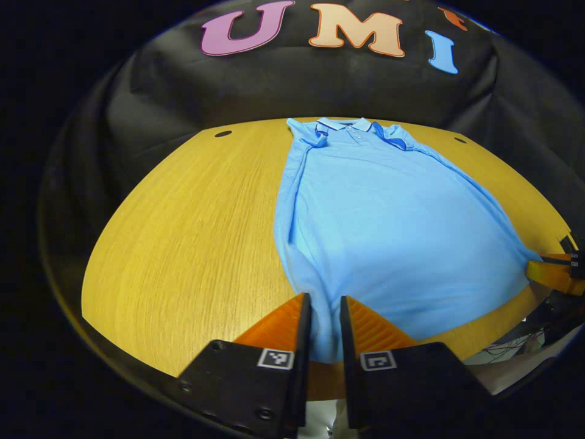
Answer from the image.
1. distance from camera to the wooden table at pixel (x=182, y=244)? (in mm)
200mm
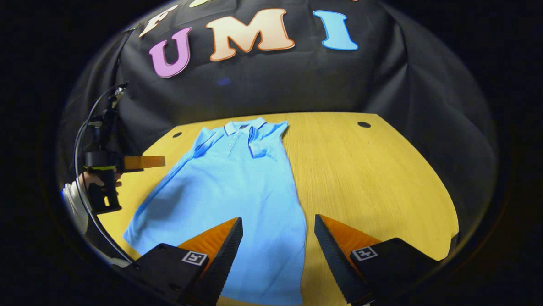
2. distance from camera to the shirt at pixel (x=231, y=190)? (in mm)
297mm
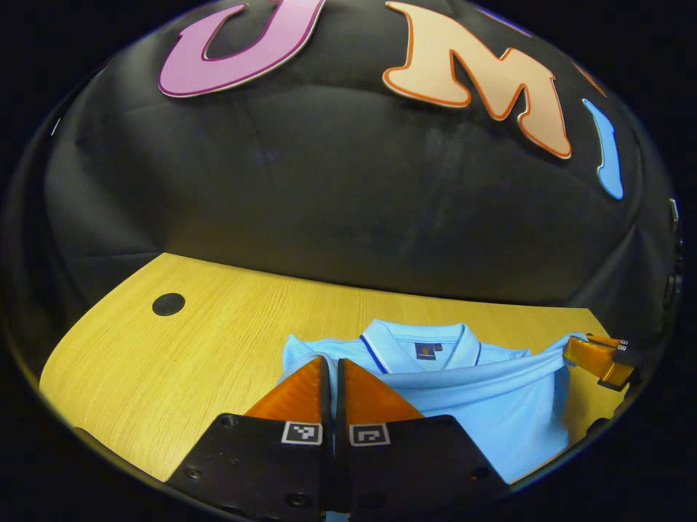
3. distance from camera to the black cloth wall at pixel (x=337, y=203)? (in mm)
288mm
